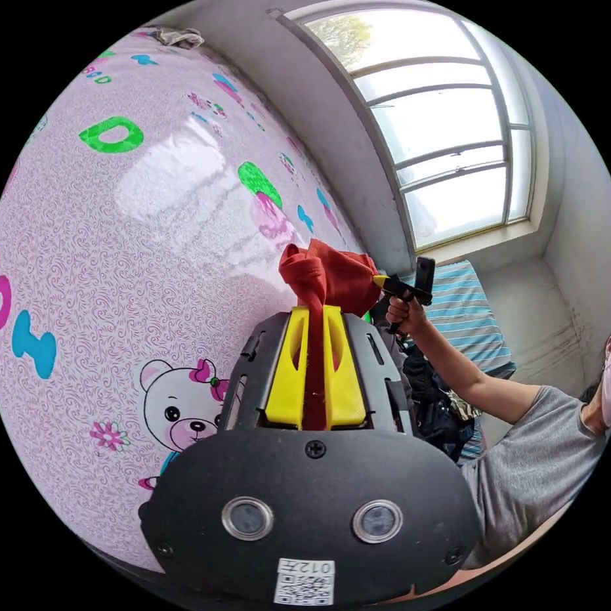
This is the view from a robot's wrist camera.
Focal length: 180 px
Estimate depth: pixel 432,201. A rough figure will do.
The picture puts pixel 432,201 at a depth of 4 feet.
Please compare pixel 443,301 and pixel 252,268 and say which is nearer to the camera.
For pixel 443,301 versus pixel 252,268, closer to the camera is pixel 252,268.
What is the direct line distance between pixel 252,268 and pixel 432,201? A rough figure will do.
Going straight from pixel 252,268 to pixel 432,201 covers 6 feet.
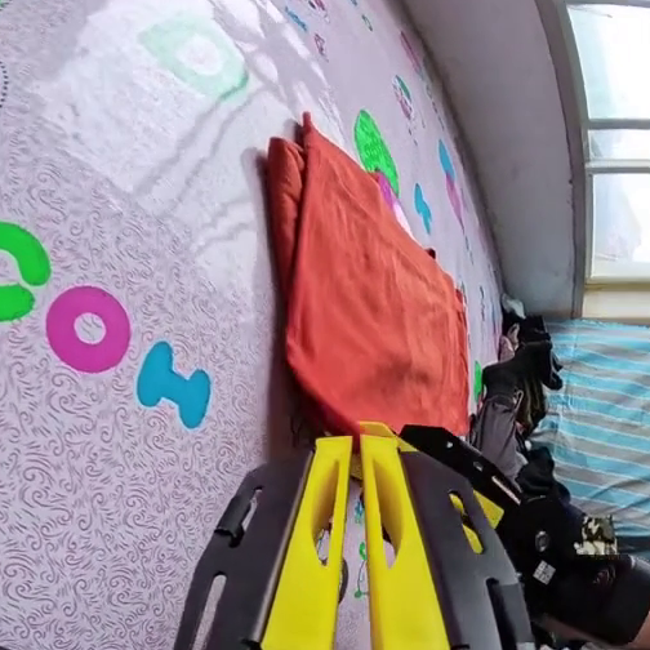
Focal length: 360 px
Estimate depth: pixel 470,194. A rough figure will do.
The picture puts pixel 470,194 at a depth of 4 feet.
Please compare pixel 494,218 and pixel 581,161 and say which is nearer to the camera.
For pixel 494,218 versus pixel 581,161, closer to the camera is pixel 581,161.
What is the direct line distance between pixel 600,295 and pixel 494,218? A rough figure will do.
Going straight from pixel 600,295 to pixel 494,218 covers 3 feet.
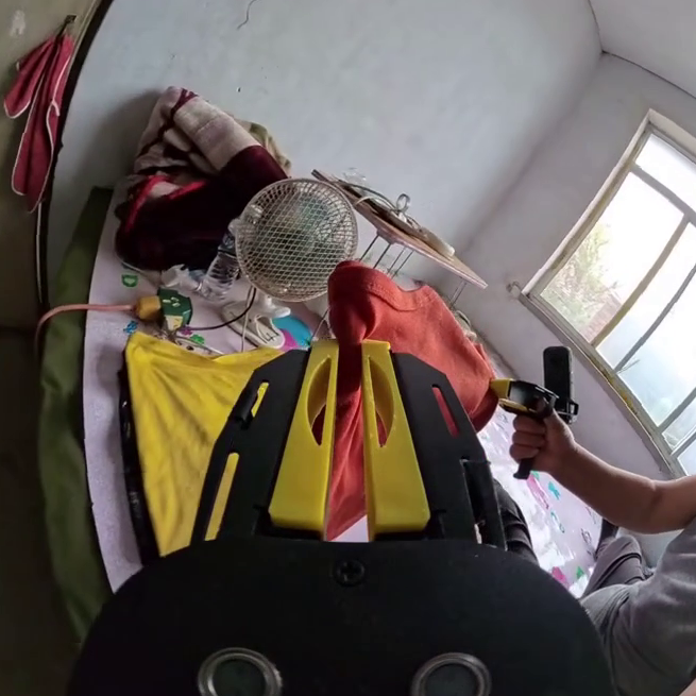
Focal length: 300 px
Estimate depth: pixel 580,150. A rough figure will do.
The picture puts pixel 580,150 at a depth of 5 feet.
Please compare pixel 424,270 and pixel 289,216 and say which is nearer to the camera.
For pixel 424,270 versus pixel 289,216, closer to the camera is pixel 289,216.
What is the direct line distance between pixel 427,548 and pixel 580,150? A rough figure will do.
Going straight from pixel 427,548 to pixel 580,150 covers 9 feet.
